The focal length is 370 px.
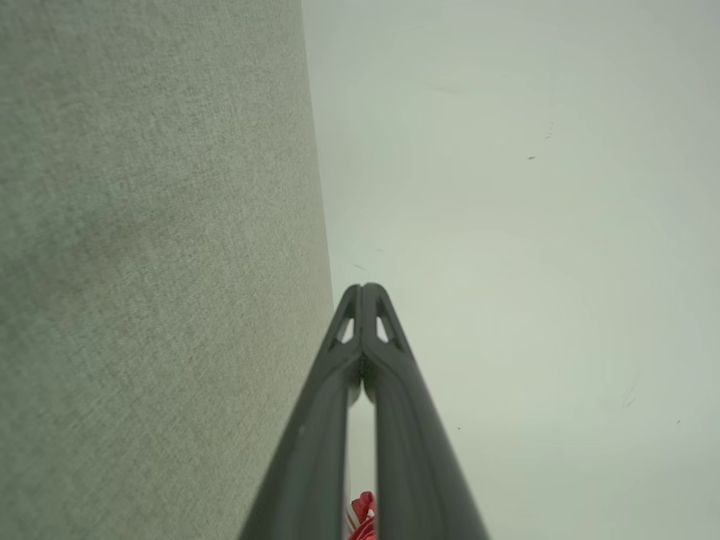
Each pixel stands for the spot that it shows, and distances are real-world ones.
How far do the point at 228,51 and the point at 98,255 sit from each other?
0.12 meters

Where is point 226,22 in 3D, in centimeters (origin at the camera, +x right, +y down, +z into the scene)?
(-6.4, -11.8, 17.4)

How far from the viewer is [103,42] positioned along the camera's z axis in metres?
0.11

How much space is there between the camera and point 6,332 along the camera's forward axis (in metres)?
0.09

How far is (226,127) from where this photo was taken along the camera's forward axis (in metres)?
0.18

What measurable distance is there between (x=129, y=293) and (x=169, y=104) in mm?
74

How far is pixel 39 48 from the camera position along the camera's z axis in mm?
89

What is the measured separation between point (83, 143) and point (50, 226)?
0.03 meters

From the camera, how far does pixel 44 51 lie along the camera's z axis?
0.09m

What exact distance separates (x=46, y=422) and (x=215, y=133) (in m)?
0.14

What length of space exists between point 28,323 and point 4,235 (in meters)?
0.03

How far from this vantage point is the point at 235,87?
18.8 cm

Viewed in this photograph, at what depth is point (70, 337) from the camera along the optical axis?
0.351 feet

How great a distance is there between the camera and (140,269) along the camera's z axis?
0.439 feet

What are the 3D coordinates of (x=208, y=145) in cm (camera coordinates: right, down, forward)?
(-7.0, -5.8, 16.9)

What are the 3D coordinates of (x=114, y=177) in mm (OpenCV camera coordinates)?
(-81, -31, 118)

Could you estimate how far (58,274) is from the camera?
0.10 meters
